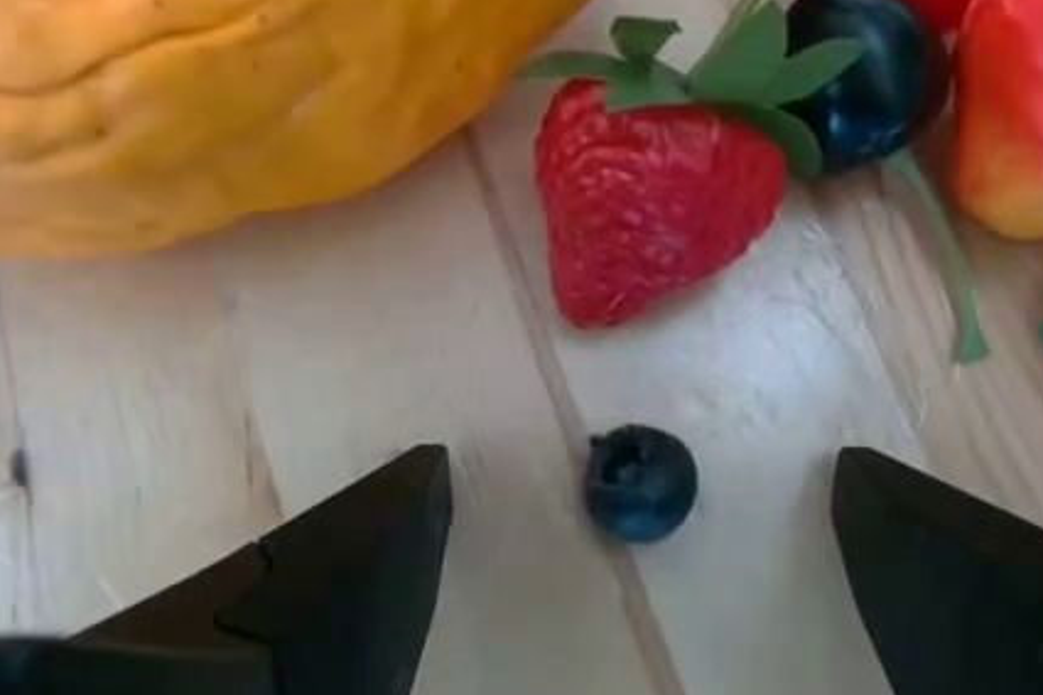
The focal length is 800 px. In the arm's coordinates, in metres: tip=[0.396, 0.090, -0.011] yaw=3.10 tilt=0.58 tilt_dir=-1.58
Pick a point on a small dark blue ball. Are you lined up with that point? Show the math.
Small dark blue ball: pixel (641, 477)
Where the gripper would land: (646, 478)
Error right in the picture ≈ -0.001 m
Error up in the picture ≈ -0.001 m
Picture right, in the arm's axes = (cos(yaw), sin(yaw)) = (cos(3.10), sin(3.10)) = (-0.999, 0.042)
Picture up, in the arm's axes = (-sin(yaw), cos(yaw)) = (-0.042, -0.999)
Move = error right · picture right + error up · picture up = -0.001 · (-0.999, 0.042) + (-0.001) · (-0.042, -0.999) = (0.001, 0.001) m
Goal = tip + move = (0.396, 0.090) + (0.001, 0.001) = (0.397, 0.091) m
Length of the move = √(0.001² + 0.001²) = 0.001 m
Lined up (within 0.02 m)? 0.001 < 0.02, so yes
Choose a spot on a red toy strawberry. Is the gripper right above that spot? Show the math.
Red toy strawberry: pixel (668, 146)
Where the gripper would land: (646, 478)
Error right in the picture ≈ 0.002 m
Error up in the picture ≈ 0.035 m
Picture right, in the arm's axes = (cos(yaw), sin(yaw)) = (cos(3.10), sin(3.10)) = (-0.999, 0.042)
Picture up, in the arm's axes = (-sin(yaw), cos(yaw)) = (-0.042, -0.999)
Move = error right · picture right + error up · picture up = 0.002 · (-0.999, 0.042) + 0.035 · (-0.042, -0.999) = (-0.003, -0.035) m
Goal = tip + move = (0.396, 0.090) + (-0.003, -0.035) = (0.393, 0.055) m
Length of the move = √((-0.003)² + (-0.035)²) = 0.035 m
Lined up (within 0.02 m)? 0.035 ≥ 0.02, so no
